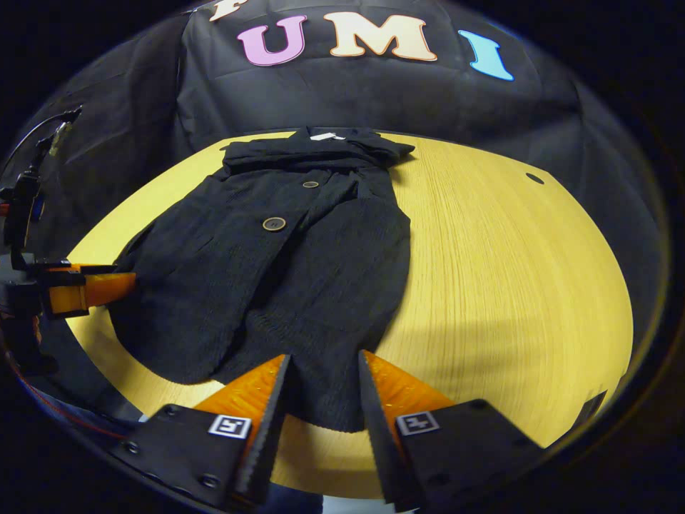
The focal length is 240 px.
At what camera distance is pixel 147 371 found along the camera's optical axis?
0.348ft

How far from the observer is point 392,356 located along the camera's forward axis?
0.436ft

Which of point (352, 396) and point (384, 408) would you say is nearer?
point (384, 408)

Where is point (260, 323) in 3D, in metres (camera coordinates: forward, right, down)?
(0.140, -0.053, 0.048)

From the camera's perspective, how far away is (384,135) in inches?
21.53

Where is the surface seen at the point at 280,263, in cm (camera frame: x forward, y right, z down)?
(18.2, -4.8, 0.5)

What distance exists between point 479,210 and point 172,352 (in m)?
0.350

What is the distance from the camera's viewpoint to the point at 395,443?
0.051 metres

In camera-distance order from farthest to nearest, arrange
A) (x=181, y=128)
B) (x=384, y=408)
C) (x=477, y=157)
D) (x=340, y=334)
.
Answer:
(x=181, y=128)
(x=477, y=157)
(x=340, y=334)
(x=384, y=408)

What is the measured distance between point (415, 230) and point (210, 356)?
0.215m

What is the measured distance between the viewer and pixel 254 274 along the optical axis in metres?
0.160

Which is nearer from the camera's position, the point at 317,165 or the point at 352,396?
the point at 352,396

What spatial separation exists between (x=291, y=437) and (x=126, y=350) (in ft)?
0.510

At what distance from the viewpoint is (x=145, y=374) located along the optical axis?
0.341 feet

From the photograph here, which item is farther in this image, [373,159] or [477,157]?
[477,157]

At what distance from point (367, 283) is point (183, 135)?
1167 mm

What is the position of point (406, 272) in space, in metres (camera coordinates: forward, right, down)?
(0.177, 0.050, 0.012)

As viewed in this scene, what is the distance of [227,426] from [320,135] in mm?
571

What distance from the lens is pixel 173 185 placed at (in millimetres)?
342

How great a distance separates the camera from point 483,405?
0.202 feet

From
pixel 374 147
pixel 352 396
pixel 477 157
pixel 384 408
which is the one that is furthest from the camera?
pixel 477 157

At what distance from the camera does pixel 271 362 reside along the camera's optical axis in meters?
0.115

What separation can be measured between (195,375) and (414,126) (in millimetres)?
900
